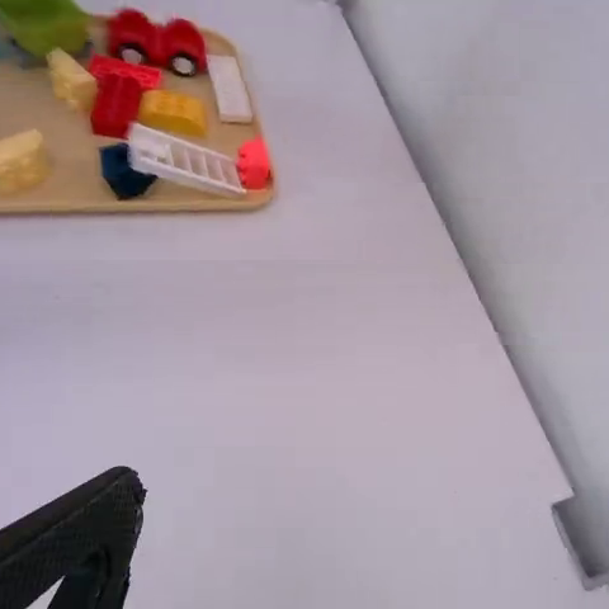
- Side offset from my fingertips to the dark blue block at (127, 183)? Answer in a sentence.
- The lateral move that lines the hand up with the dark blue block at (127, 183) is 8.2 inches left.
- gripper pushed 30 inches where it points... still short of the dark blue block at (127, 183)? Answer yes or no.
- No.
